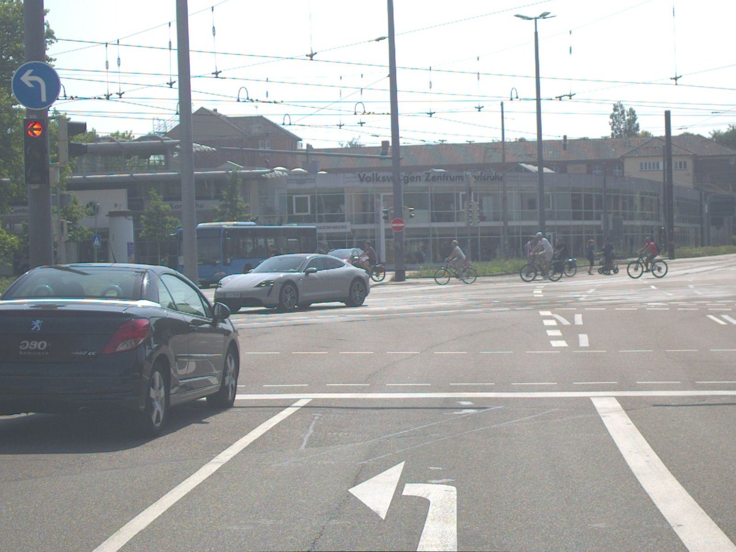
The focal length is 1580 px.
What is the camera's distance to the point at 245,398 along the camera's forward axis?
49.6 ft

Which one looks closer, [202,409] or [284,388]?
[202,409]

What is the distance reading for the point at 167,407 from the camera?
12612 millimetres

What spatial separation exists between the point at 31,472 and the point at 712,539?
4793mm

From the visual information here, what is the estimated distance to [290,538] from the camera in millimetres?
8343

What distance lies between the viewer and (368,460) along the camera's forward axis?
37.4 feet

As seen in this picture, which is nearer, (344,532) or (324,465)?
(344,532)

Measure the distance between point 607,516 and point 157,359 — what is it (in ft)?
14.7

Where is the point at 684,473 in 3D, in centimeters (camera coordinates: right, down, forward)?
(216, 134, 1072)

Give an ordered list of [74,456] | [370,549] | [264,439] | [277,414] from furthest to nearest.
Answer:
[277,414] → [264,439] → [74,456] → [370,549]

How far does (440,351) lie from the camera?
2392 centimetres

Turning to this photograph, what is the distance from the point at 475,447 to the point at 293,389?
5.64m

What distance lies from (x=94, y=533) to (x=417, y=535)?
5.65ft

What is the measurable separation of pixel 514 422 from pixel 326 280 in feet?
83.3

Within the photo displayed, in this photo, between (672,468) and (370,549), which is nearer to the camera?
(370,549)

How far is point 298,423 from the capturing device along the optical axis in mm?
13875

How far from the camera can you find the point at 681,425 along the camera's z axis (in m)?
13.7

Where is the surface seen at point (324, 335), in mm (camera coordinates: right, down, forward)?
(-773, 1057, 28154)

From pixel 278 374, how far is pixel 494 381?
2807 mm

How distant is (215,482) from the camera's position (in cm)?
1027

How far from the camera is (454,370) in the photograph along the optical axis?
1992 cm

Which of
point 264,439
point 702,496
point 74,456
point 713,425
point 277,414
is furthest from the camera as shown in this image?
point 277,414

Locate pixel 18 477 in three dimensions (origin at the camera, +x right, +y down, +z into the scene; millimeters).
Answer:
(-2334, 1335, 10524)
